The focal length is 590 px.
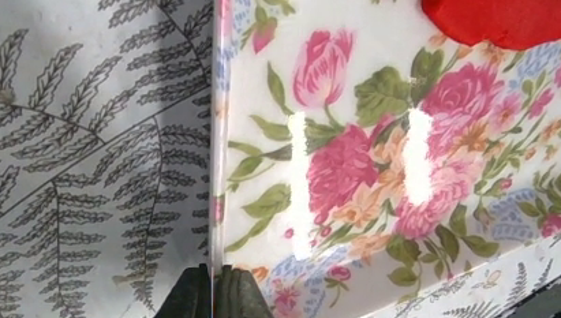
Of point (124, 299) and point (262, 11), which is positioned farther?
point (124, 299)

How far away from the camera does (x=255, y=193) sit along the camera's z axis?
0.147m

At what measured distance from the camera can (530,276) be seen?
283mm

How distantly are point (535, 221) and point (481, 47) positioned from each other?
10.4 centimetres

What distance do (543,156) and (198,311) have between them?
163 mm

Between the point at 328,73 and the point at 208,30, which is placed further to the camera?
the point at 328,73

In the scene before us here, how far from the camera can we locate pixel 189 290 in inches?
4.64

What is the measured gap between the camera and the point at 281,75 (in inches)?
5.19

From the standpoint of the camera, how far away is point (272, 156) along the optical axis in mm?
144

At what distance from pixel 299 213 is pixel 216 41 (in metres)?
0.062

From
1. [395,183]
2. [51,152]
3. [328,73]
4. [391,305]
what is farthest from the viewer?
[391,305]

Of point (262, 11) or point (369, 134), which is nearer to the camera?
point (262, 11)

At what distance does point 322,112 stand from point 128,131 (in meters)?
0.049

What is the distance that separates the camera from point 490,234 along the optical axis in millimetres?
225

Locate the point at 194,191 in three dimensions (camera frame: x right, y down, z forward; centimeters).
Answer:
(-2.1, 0.8, 13.8)

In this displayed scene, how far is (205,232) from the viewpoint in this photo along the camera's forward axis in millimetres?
147

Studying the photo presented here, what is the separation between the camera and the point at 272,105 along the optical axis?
0.135m

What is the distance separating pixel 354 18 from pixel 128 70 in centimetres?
5.2

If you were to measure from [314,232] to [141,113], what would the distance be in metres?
0.071

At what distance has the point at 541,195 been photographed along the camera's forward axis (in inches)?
9.31

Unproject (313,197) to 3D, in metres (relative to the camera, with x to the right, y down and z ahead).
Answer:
(0.008, 0.011, 0.160)

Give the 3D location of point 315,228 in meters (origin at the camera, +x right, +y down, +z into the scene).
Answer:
(0.010, 0.020, 0.169)

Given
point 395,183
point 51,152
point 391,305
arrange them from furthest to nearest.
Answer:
point 391,305
point 395,183
point 51,152
